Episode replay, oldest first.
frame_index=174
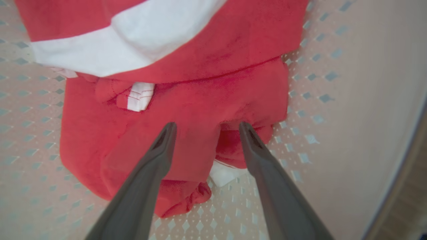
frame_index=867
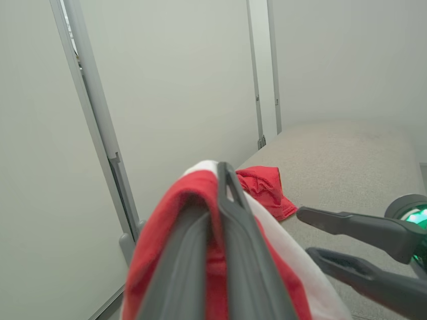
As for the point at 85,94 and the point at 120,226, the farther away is the point at 120,226.
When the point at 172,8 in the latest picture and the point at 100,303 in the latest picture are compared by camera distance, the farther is the point at 172,8 in the latest picture.
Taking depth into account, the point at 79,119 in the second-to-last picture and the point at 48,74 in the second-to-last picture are 1.9 in apart.
